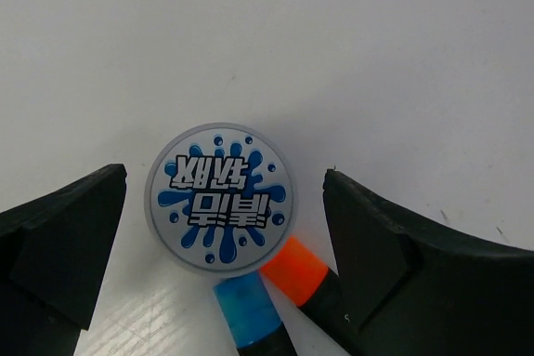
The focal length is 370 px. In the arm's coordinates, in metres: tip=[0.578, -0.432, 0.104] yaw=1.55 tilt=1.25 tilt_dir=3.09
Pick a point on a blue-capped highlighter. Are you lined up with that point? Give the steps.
Blue-capped highlighter: pixel (260, 335)
Going straight down, the gripper lands at: (221, 178)
Gap right in the image: about 0.023 m
Gap up in the image: about -0.067 m
Image right, in the arm's axes = (cos(yaw), sin(yaw)) = (cos(1.55), sin(1.55)) = (0.021, 1.000)
Image up, in the arm's axes = (-sin(yaw), cos(yaw)) = (-1.000, 0.021)
Move = gap right * image right + gap up * image up = 0.023 * (0.021, 1.000) + (-0.067) * (-1.000, 0.021) = (0.067, 0.022) m
New position = tip + move = (0.578, -0.432) + (0.067, 0.022) = (0.645, -0.410) m
Distance to move = sqrt(0.067^2 + 0.022^2) = 0.071 m
Lined up (within 0.02 m)? 0.071 >= 0.02, so no
